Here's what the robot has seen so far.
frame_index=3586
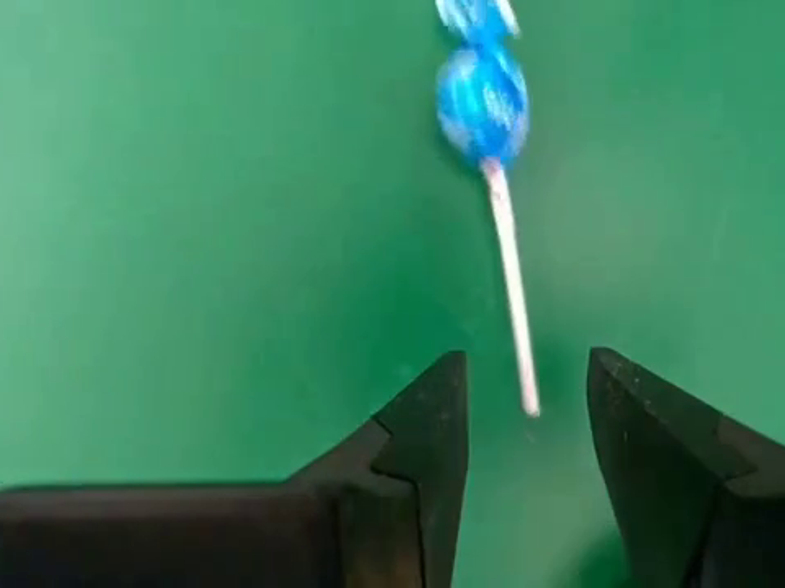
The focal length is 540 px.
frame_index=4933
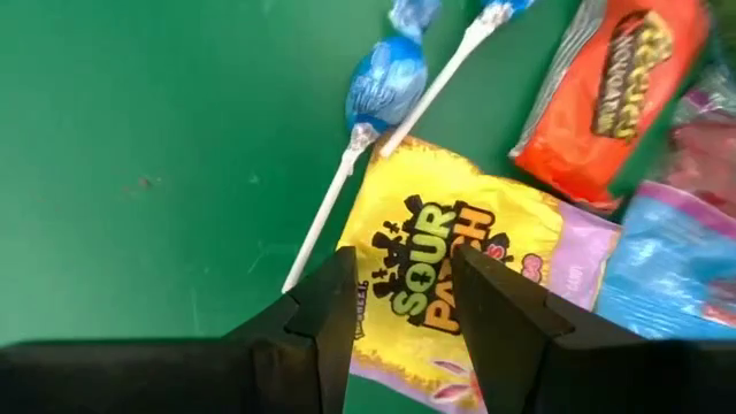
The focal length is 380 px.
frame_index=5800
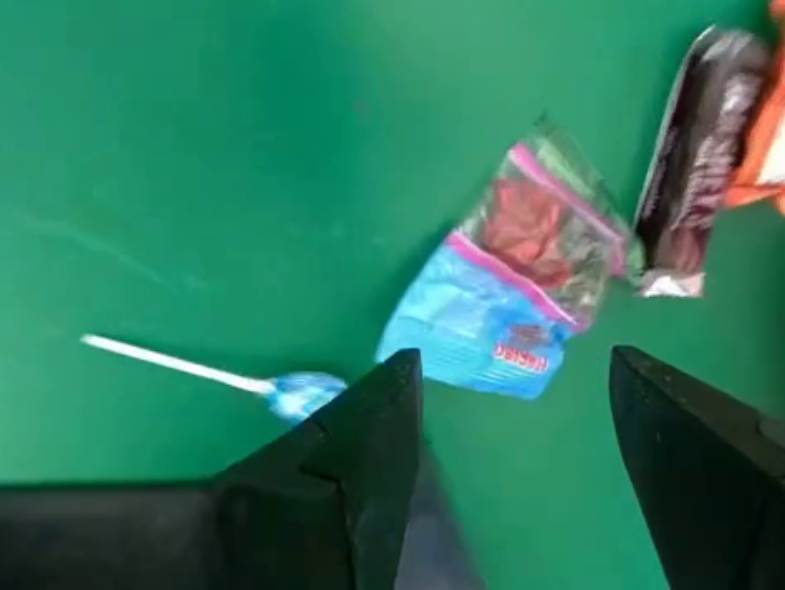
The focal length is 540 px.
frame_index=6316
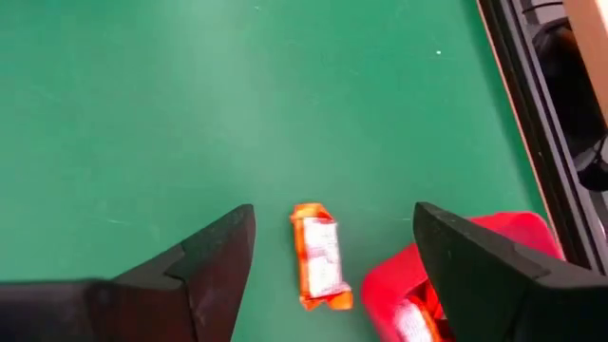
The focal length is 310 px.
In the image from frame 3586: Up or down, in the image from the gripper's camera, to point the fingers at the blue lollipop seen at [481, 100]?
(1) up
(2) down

1

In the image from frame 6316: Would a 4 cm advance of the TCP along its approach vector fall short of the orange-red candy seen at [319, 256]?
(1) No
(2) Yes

2

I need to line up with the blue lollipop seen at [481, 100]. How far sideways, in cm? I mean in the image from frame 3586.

left: 0.9 cm

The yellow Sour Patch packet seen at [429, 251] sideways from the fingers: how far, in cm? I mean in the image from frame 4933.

right: 0.7 cm

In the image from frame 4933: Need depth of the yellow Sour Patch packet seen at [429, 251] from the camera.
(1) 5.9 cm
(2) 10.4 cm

2

